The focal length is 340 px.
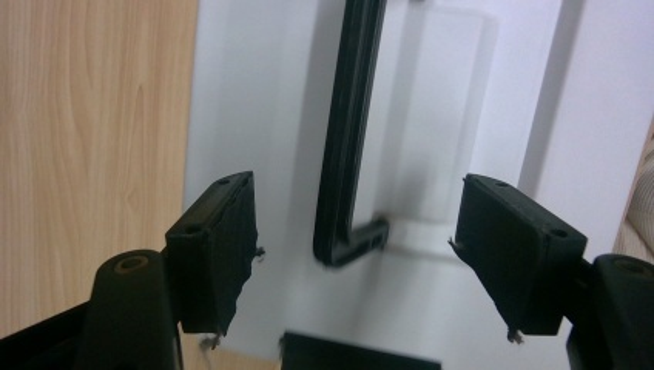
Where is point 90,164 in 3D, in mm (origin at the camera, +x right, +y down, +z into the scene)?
(-220, -20, 308)

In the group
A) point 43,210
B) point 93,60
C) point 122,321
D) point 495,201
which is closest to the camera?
point 122,321

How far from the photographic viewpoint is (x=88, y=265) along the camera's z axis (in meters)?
0.325

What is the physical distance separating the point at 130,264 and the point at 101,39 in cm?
30.6

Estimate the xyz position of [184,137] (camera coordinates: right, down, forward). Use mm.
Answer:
(-125, -42, 293)

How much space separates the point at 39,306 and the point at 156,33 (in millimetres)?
299

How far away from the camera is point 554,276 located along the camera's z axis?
0.234 feet

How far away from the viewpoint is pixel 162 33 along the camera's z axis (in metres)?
0.281

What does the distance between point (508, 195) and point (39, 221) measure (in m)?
0.406

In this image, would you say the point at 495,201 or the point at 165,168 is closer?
the point at 495,201

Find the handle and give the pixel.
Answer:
(350, 145)

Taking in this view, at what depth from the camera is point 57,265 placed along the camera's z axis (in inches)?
12.97

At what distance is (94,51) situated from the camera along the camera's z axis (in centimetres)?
29.1

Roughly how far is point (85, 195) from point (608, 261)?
377 mm

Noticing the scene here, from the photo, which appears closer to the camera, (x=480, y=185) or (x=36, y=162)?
(x=480, y=185)

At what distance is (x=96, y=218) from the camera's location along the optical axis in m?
0.316

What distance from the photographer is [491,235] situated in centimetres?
8.8

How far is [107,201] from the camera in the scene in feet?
1.023
